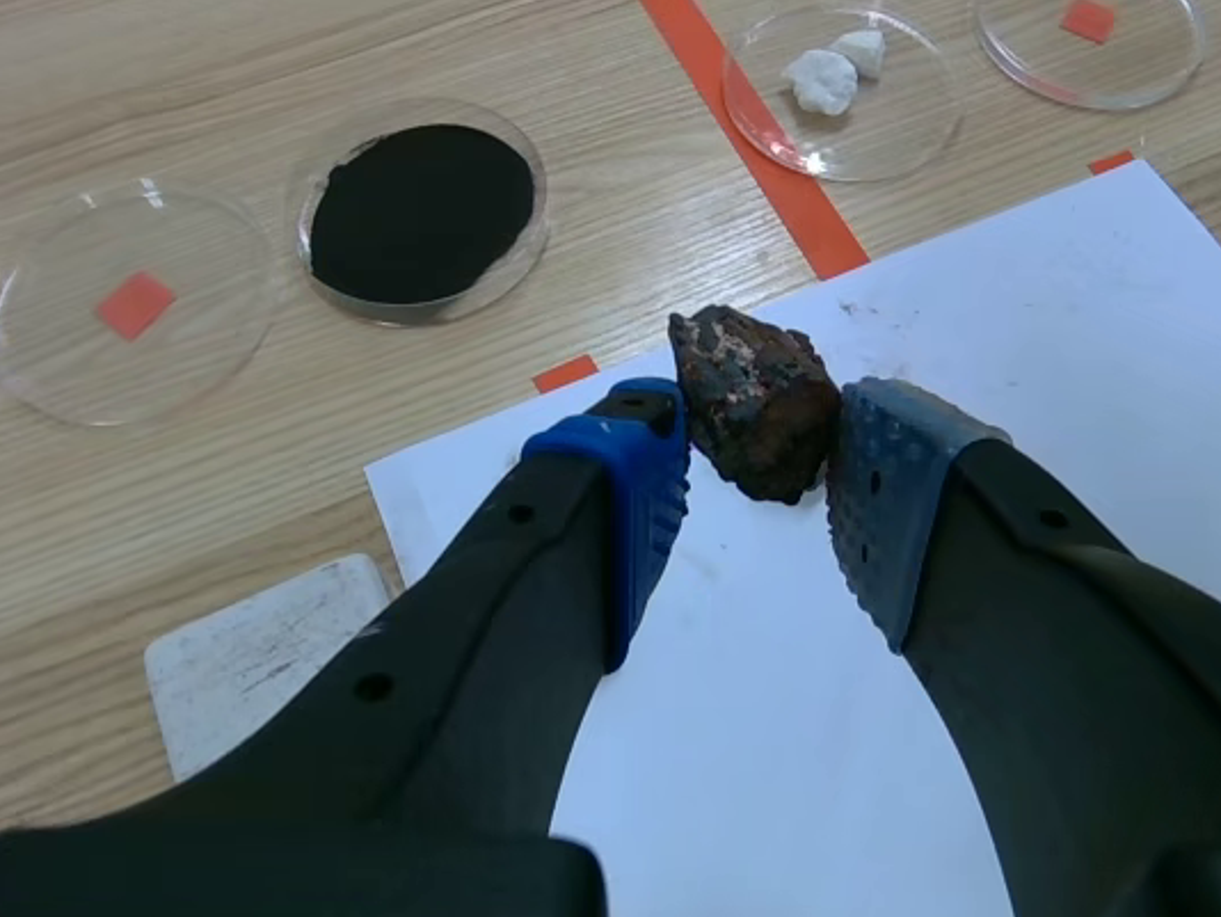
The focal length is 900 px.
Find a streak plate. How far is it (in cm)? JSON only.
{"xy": [266, 657], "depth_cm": 22.9}
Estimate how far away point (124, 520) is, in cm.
25.5
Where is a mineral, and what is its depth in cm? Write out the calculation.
Position in the image: (755, 405)
Edges: (690, 417), (835, 387)
Apparent span = sqrt((835 - 690)**2 + (417 - 387)**2) = 148 px
Actual span ~ 2.2 cm
Distance from the camera = focal length * actual span / apparent span = 900 * 2.2 / 148 = 13.4 cm
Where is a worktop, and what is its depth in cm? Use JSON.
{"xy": [152, 53], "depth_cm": 33.4}
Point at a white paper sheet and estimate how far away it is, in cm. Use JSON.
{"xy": [1132, 325], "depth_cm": 29.5}
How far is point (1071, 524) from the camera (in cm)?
9.8
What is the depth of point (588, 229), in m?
0.303
